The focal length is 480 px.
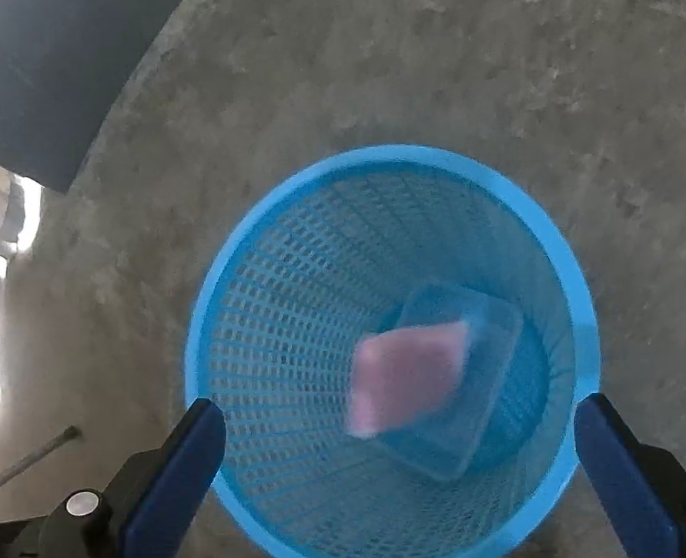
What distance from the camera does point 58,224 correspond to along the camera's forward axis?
36.10 inches

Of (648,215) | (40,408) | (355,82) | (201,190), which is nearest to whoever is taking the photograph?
(648,215)

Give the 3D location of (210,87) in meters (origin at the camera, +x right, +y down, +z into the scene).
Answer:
(-0.236, -0.327, 0.755)

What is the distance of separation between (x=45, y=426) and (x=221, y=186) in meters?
0.61

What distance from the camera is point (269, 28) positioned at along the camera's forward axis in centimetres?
72.8

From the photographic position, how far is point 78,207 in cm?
88.3

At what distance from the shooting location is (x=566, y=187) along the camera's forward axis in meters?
0.42

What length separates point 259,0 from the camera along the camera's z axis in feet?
2.54

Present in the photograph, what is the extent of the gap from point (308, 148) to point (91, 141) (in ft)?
2.08

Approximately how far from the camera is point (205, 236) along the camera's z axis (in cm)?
65.1

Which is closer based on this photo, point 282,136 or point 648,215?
point 648,215

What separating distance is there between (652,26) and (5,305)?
1414 millimetres

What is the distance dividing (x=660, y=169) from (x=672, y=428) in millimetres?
249

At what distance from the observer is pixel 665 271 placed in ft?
1.18

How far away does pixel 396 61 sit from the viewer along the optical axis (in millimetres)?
571

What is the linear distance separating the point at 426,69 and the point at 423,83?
23 millimetres

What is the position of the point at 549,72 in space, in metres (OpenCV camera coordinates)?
(0.226, -0.235, 0.464)

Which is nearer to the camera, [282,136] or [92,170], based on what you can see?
[282,136]

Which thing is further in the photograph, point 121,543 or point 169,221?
point 169,221

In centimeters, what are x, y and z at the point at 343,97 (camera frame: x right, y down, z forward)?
(-0.4, -23.8, 59.5)

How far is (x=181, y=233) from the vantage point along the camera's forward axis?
68.1 cm

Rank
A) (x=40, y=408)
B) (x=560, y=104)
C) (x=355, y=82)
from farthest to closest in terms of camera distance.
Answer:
1. (x=40, y=408)
2. (x=355, y=82)
3. (x=560, y=104)

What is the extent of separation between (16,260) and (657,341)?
1.31 metres
